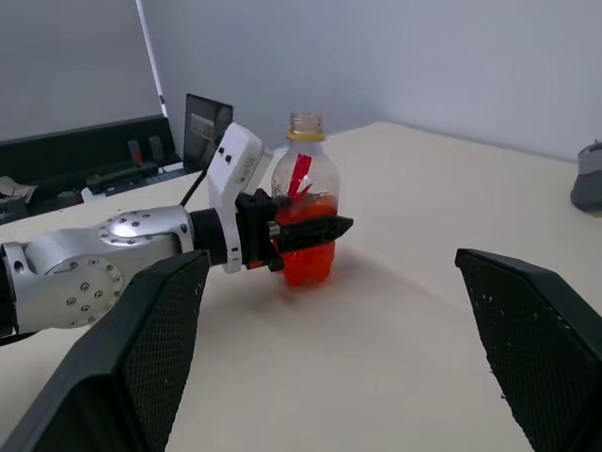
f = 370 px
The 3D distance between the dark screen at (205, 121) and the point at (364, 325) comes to 70.1 cm.
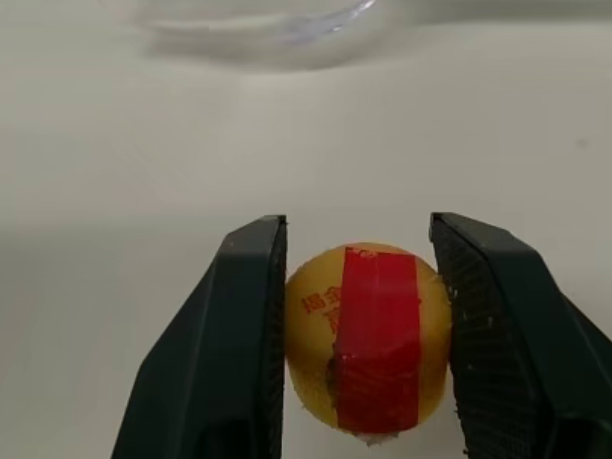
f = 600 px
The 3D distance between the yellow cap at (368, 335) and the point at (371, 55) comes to 14.7 cm.
